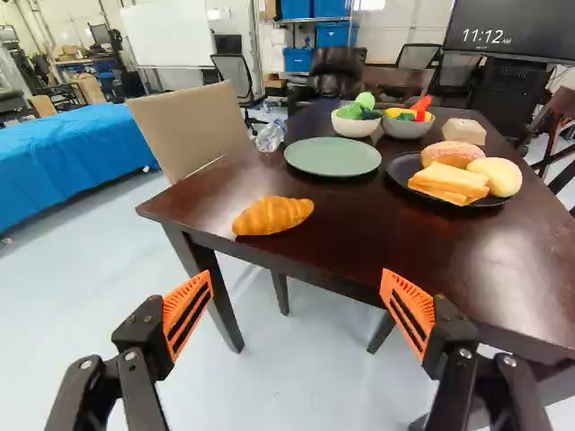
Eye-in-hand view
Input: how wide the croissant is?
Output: 6 cm
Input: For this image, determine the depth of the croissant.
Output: 34 cm
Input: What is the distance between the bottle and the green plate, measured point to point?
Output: 18 cm
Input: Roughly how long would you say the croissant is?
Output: 12 cm
